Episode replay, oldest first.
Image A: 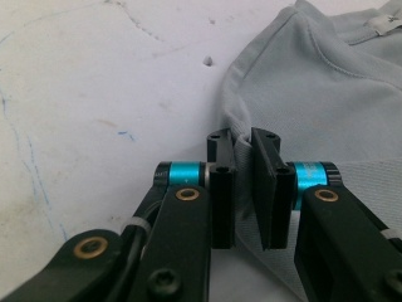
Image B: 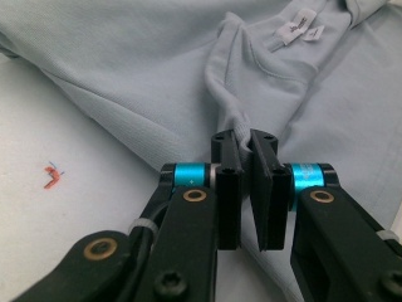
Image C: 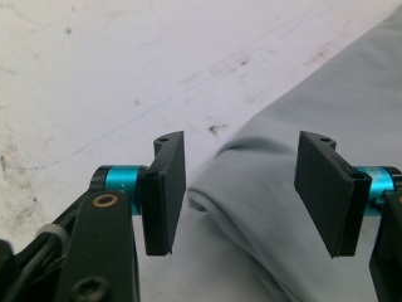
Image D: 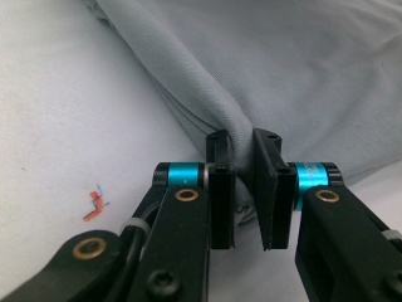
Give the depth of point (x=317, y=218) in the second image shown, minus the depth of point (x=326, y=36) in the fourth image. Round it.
-0.10 m.

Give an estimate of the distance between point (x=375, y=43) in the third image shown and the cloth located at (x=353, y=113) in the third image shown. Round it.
0.10 m.

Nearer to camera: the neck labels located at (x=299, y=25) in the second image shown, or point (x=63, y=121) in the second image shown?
Point (x=63, y=121) in the second image shown.

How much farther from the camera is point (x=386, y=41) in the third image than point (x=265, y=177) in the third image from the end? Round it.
0.16 m.

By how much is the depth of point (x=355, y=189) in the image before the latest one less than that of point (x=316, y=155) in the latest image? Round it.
0.03 m.

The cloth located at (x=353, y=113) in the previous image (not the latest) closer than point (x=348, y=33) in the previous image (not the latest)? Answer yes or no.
Yes.

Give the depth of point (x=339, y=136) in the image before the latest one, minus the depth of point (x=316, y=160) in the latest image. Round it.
0.08 m.

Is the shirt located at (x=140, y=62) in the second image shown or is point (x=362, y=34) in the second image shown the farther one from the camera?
Point (x=362, y=34) in the second image shown.

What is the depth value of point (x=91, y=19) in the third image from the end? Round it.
0.15 m.

